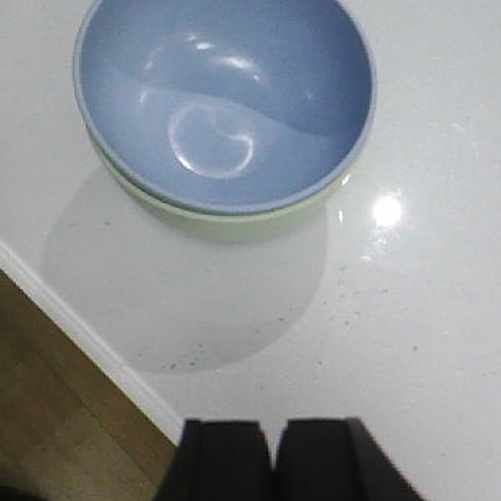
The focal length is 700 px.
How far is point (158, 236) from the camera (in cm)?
36.6
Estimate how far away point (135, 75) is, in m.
0.354
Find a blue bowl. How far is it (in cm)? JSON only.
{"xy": [225, 70], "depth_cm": 37.7}
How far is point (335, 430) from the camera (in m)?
0.108
